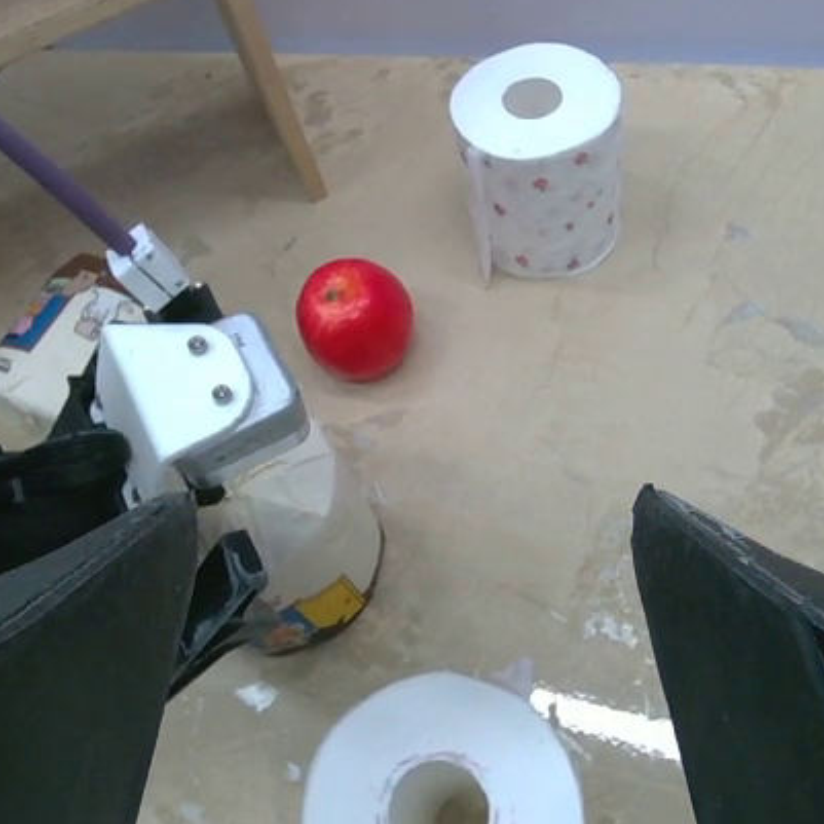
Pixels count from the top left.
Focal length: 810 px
Input: If they were exactly equal in size, which would fill more of the frame: the bare white roll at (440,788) or the red apple?
Output: the bare white roll
Input: Flicking between left and right images of a stereo camera here, which would appear to jump less: the bare white roll or the red apple?
Output: the red apple
Input: If paint floods the photo upward from the bottom, does the red apple stay clear of it longer than the bare white roll?
Output: yes
Input: Suppose you tipped the photo onto its side so its top edge faced right. Which of the red apple or the bare white roll would sit nearer the left edge?
Output: the bare white roll
